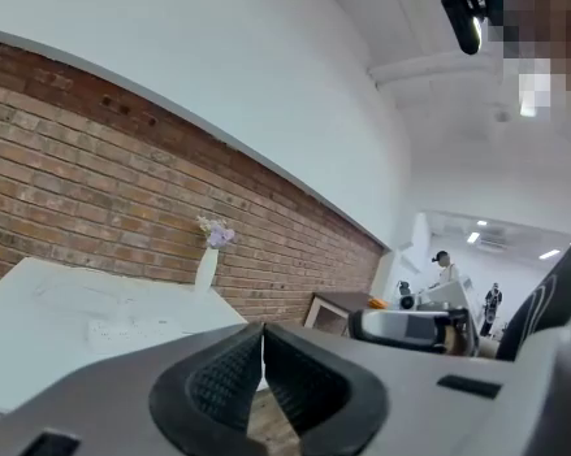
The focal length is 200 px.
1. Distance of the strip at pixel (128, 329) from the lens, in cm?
37.8 cm or so.
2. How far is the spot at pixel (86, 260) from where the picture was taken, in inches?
Approximately 20.3 in.
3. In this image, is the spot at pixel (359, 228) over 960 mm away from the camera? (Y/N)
Y
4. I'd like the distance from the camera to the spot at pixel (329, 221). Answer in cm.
Its depth is about 159.4 cm.
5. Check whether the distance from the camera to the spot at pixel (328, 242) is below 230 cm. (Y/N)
Y
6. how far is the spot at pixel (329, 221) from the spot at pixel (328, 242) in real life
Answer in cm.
I'd say 17.9 cm.
